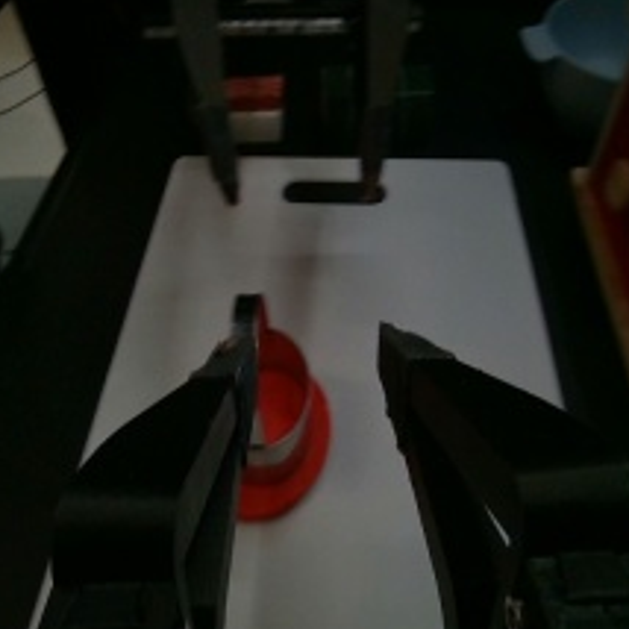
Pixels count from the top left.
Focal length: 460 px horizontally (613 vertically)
I wonder if pixel column 556, row 218 is further away from the camera than pixel column 210, row 16.

Yes.

Is it the case that pixel column 318, row 404 is closer to the camera than pixel column 489, row 107?

Yes.

I need to know which of pixel column 292, row 601 and pixel column 307, row 201 is farther from the camera.

pixel column 307, row 201

how far away is pixel column 351, row 186 from the camera in this shot
[cm] A rough figure will do.

38

Straight-line distance, pixel column 556, row 218 to pixel column 318, row 404? [cm] A rough figure will do.

22

